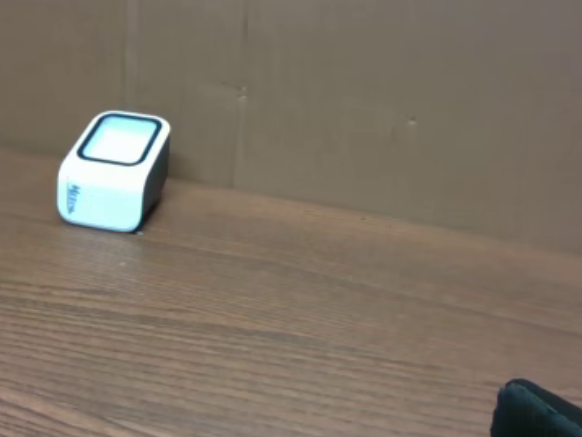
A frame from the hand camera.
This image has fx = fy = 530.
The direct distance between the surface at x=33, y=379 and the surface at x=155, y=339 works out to 3.4 inches.
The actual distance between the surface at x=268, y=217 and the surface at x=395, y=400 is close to 10.8 inches.
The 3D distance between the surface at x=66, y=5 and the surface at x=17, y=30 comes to 3.1 inches.
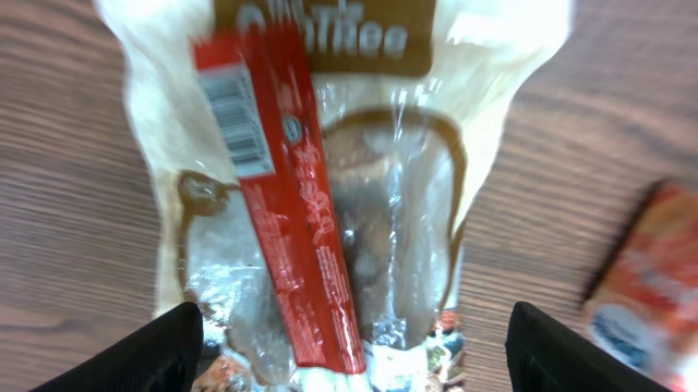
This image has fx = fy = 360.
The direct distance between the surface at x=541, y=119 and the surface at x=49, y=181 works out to 8.2 inches.
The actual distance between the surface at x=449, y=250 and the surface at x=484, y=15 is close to 3.3 inches.
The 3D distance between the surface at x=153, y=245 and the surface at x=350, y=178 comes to 4.2 inches.
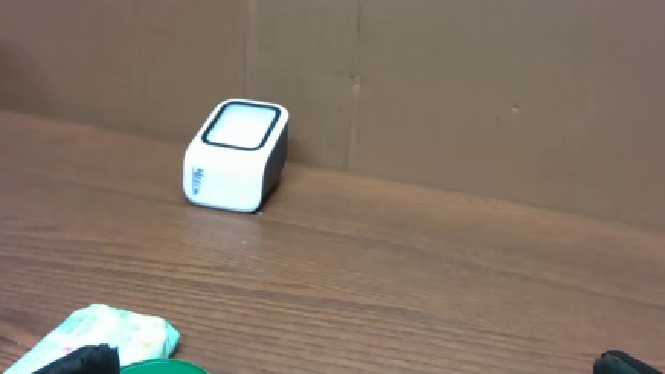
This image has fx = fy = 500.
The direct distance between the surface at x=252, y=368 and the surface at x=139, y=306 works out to 4.5 inches.
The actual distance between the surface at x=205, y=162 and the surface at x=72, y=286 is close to 6.8 inches.
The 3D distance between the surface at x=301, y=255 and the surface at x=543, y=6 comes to 14.1 inches.
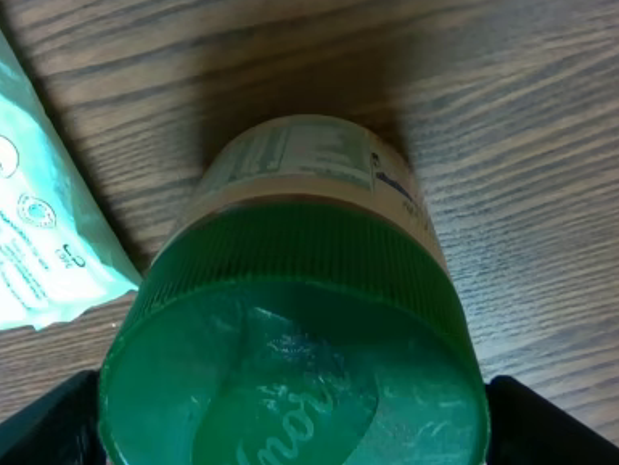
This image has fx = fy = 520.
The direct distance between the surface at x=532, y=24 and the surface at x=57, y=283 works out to 6.0 inches.
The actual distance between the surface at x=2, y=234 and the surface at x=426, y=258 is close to 4.8 inches.
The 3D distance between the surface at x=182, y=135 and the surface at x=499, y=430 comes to 4.4 inches.
